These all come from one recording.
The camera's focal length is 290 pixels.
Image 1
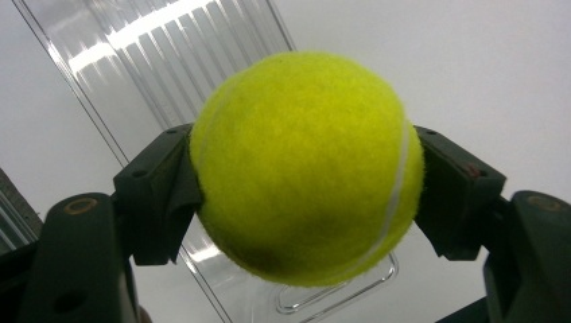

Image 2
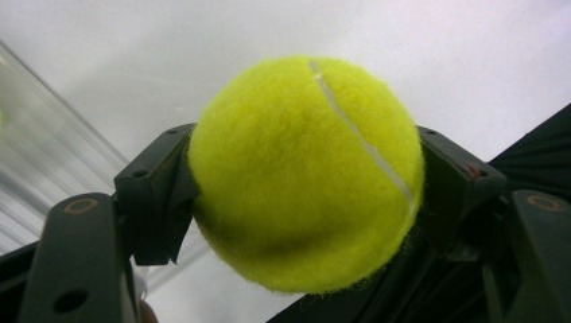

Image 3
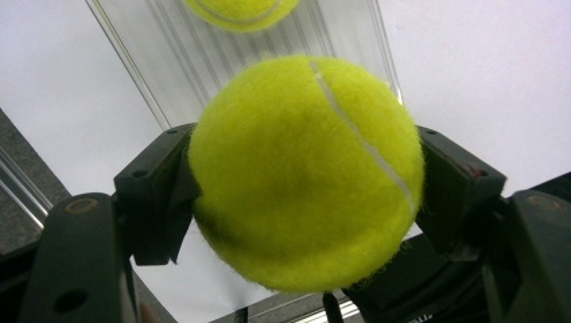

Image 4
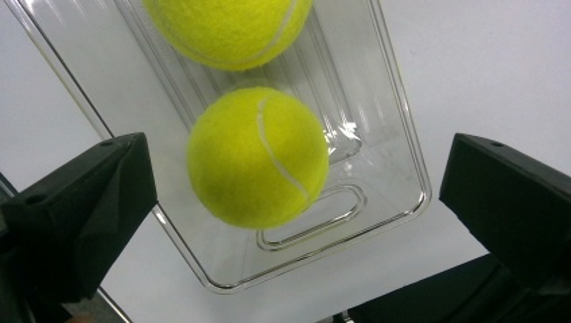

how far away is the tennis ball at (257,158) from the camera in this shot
11.5 centimeters
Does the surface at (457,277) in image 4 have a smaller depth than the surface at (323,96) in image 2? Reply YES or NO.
NO
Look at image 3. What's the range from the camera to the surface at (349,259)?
6.9 centimeters
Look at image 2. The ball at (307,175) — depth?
5.6 centimeters
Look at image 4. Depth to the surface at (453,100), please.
18.2 centimeters
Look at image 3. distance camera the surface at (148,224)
7.3 centimeters
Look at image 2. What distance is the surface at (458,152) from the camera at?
6.8 centimeters
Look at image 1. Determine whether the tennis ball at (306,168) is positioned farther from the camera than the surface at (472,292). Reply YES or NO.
NO
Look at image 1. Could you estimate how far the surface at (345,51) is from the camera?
21.1 centimeters
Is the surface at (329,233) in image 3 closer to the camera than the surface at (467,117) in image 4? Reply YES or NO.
YES
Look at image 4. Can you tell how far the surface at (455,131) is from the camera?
18.9 centimeters
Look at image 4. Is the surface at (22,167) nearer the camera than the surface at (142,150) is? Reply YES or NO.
NO
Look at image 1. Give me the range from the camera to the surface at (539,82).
23.0 centimeters
